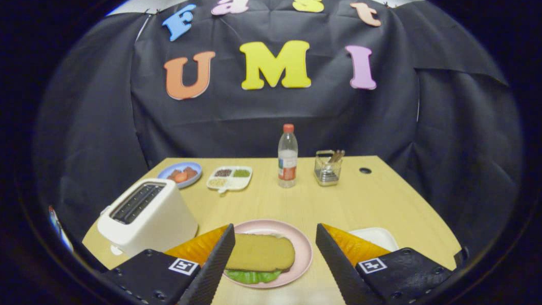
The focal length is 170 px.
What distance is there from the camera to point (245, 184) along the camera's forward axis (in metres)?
0.563

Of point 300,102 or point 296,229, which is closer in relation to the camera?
point 296,229

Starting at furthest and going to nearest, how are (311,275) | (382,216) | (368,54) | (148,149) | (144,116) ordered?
(148,149) > (144,116) > (368,54) > (382,216) > (311,275)

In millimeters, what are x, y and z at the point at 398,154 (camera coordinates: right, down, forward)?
(834, 12, 846)

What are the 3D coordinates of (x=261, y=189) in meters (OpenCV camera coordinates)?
(-0.034, 0.146, 0.554)

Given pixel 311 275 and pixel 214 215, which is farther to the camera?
pixel 214 215

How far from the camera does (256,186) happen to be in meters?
0.572

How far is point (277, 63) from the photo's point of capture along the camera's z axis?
743mm

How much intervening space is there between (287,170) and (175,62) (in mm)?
925

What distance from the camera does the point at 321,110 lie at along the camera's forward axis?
2.722 ft

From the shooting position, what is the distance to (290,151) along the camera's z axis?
50.7cm

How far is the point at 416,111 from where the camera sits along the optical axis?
0.702 meters

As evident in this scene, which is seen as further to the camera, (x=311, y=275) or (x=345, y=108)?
(x=345, y=108)

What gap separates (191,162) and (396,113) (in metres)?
1.162

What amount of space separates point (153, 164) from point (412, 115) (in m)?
1.703

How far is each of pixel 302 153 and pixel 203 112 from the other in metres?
0.611

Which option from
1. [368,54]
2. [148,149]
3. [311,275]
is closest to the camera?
[311,275]

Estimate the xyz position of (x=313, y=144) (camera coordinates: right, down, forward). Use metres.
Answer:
(0.240, -0.052, 0.903)

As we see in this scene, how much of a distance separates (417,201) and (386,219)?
0.190 meters

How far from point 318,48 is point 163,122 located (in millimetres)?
986

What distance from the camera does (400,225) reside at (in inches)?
12.19

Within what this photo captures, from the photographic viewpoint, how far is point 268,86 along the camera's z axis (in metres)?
0.799

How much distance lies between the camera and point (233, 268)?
0.226 m
